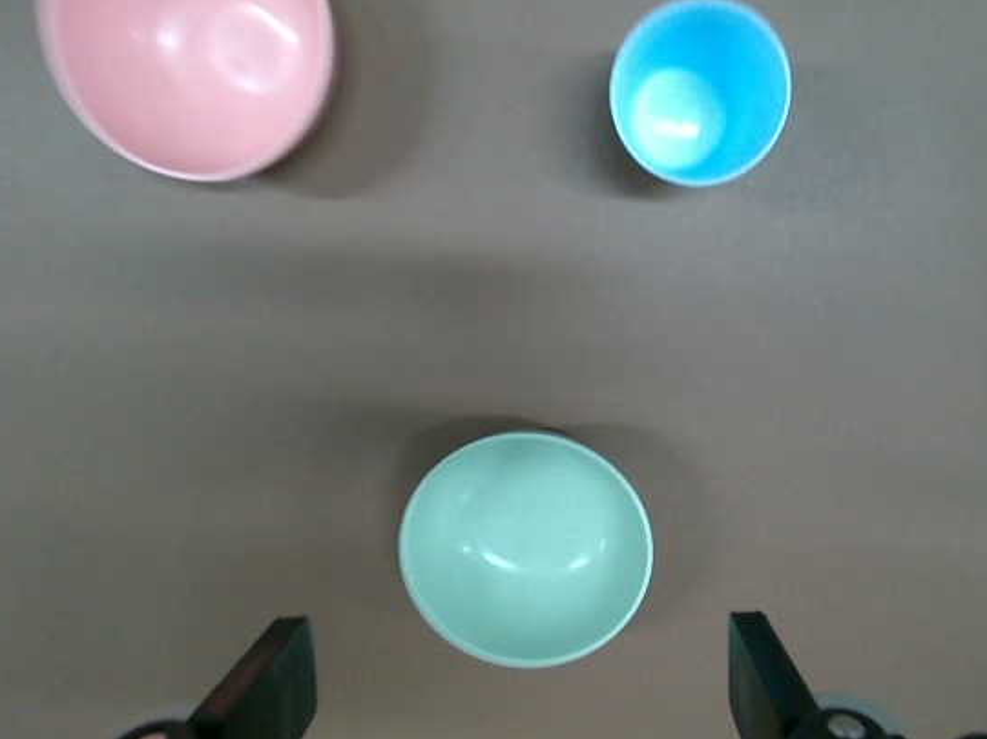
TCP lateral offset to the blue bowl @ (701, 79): right by 80 mm
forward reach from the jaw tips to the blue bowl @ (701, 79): 217 mm
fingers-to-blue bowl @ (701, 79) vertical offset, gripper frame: up by 182 mm
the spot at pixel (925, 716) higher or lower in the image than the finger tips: lower
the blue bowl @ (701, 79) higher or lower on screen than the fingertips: higher
